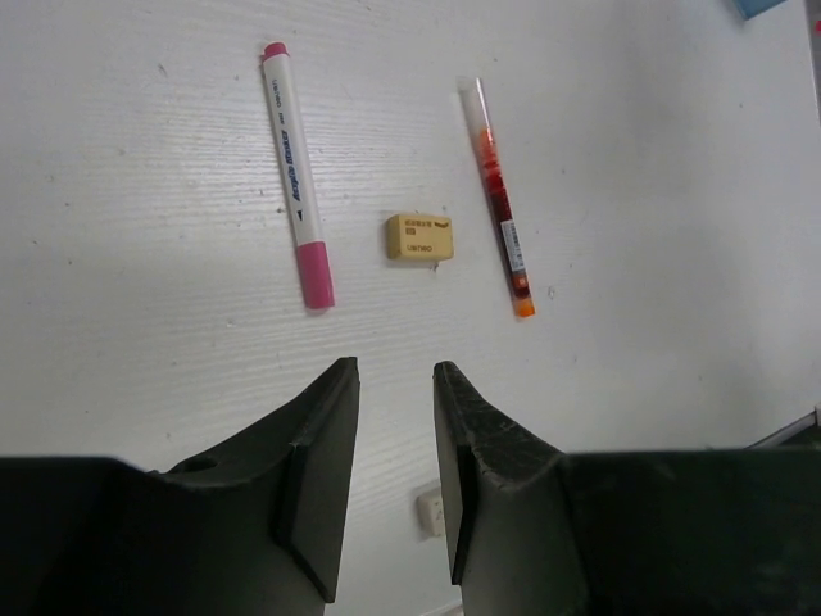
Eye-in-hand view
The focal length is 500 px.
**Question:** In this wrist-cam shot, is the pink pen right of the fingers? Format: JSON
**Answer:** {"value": false}

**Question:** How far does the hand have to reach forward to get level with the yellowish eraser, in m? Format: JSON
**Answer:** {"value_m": 0.109}

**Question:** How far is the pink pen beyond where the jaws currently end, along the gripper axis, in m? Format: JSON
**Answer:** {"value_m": 0.105}

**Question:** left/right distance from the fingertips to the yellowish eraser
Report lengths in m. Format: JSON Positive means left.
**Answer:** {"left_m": -0.009}

